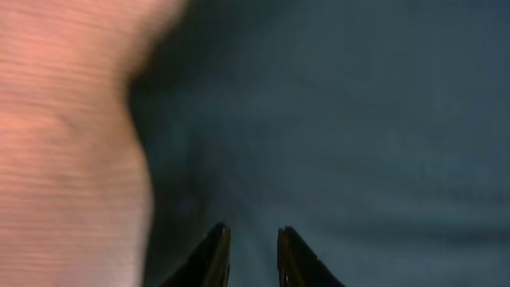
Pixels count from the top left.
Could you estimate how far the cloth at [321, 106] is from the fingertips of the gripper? 4.6 inches.
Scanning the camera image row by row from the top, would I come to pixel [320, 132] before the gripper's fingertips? Yes.
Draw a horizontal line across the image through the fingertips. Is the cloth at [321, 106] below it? No.
